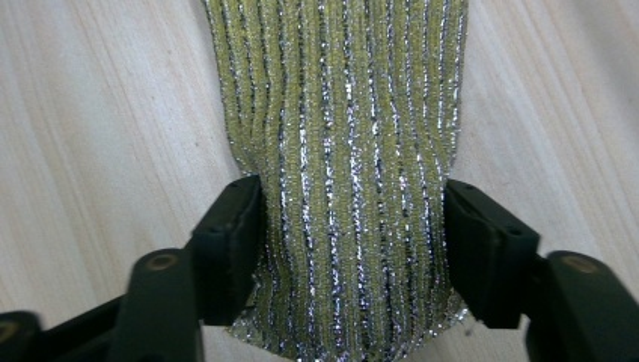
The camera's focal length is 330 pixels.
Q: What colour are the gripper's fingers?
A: The gripper's fingers are black.
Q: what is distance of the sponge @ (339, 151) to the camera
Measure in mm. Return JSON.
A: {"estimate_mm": 82}
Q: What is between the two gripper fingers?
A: A ribbed, sparkly piece of fabric-like material
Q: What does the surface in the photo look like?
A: Light wood with visible grain
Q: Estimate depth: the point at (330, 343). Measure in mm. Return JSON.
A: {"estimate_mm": 82}
